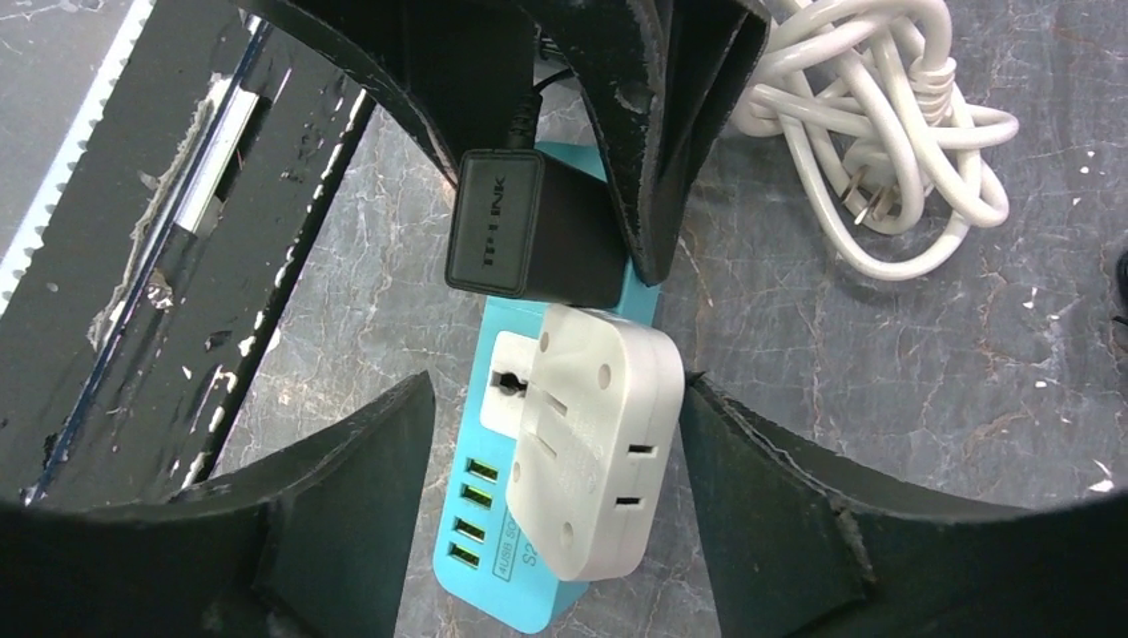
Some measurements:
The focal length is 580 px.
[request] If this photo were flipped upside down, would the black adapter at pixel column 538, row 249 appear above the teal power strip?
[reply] No
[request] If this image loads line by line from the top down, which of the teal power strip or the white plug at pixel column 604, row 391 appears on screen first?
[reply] The white plug
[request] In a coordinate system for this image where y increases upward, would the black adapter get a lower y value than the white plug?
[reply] No
